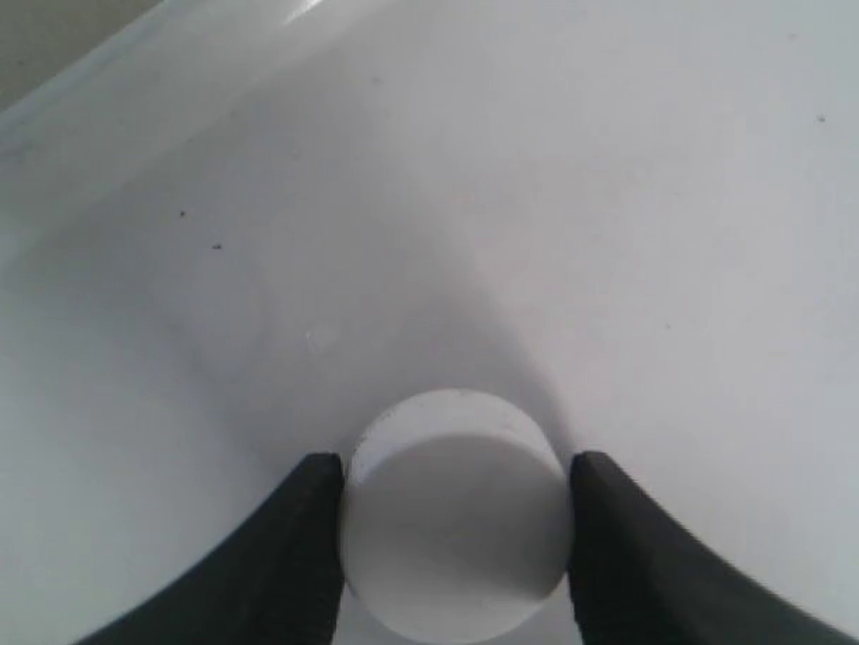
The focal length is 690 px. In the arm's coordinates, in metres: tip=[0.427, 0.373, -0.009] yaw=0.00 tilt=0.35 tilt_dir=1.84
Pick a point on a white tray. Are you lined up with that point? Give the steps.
White tray: pixel (636, 212)
Going straight down, the gripper lands at: (459, 507)
Gap right in the image ≈ 0.032 m
Gap up in the image ≈ 0.053 m
Image right, in the arm's axes = (cos(yaw), sin(yaw)) = (cos(0.00), sin(0.00)) = (1.000, 0.000)
Image up, in the arm's axes = (-sin(yaw), cos(yaw)) = (0.000, 1.000)
Move = gap right · image right + gap up · image up = 0.032 · (1.000, 0.000) + 0.053 · (0.000, 1.000) = (0.032, 0.053) m
New position = tip + move = (0.427, 0.373) + (0.032, 0.053) = (0.459, 0.426) m
Length of the move = √(0.032² + 0.053²) = 0.062 m
Lined up (within 0.02 m)? 0.062 ≥ 0.02, so no
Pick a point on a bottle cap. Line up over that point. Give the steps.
Bottle cap: pixel (455, 531)
Going straight down, the gripper lands at: (459, 507)
Gap right in the image ≈ 0.000 m
Gap up in the image ≈ -0.002 m
Image right, in the arm's axes = (cos(yaw), sin(yaw)) = (cos(0.00), sin(0.00)) = (1.000, 0.000)
Image up, in the arm's axes = (-sin(yaw), cos(yaw)) = (0.000, 1.000)
Move = gap right · image right + gap up · image up = 0.000 · (1.000, 0.000) + (-0.002) · (0.000, 1.000) = (0.000, -0.002) m
New position = tip + move = (0.427, 0.373) + (0.000, -0.002) = (0.427, 0.371) m
Length of the move = √(0.000² + (-0.002)²) = 0.002 m
Already lined up (within 0.02 m)? 0.002 < 0.02, so yes
